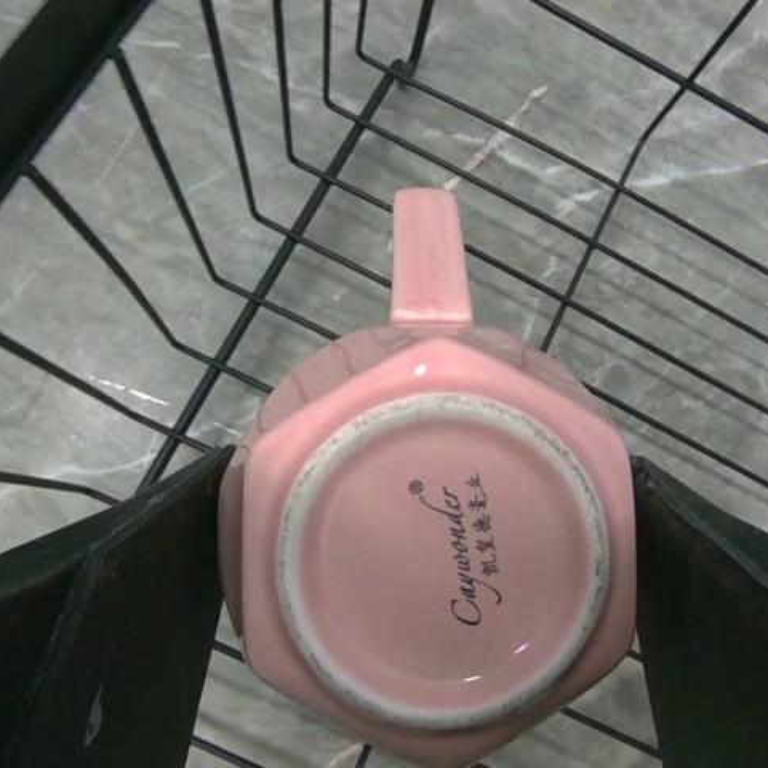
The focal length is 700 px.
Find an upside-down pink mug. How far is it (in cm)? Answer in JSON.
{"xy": [431, 552], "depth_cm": 10.2}
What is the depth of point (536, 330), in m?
0.279
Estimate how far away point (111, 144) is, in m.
0.263
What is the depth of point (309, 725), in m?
0.235
